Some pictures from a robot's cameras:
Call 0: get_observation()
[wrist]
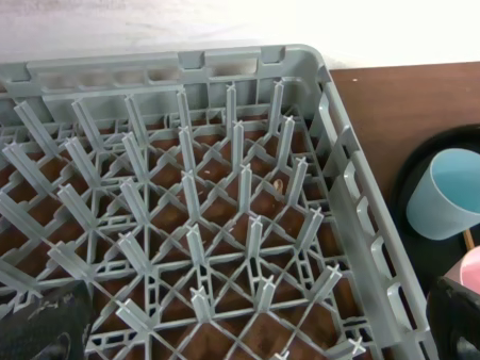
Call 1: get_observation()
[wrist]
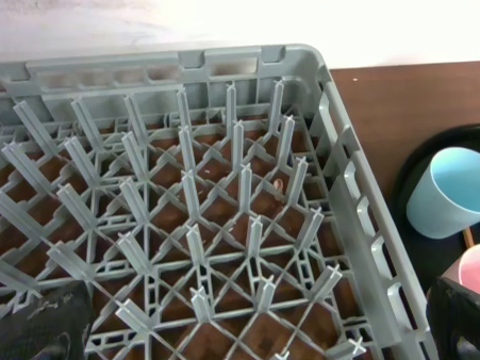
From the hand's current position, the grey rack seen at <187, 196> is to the left.
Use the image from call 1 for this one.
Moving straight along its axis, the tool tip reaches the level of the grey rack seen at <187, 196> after 23.6 cm.
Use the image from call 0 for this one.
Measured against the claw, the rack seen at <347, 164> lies right.
